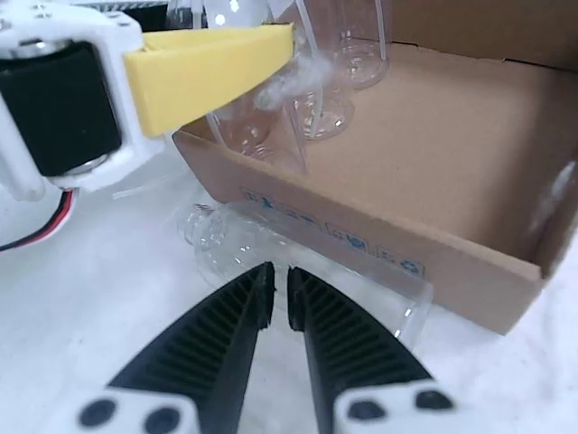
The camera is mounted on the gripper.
- Depth reading at pixel column 531, row 143?
- 231 mm
- depth from camera for pixel column 554, row 146
- 226 mm
- please estimate depth for pixel column 24, row 396
- 193 mm
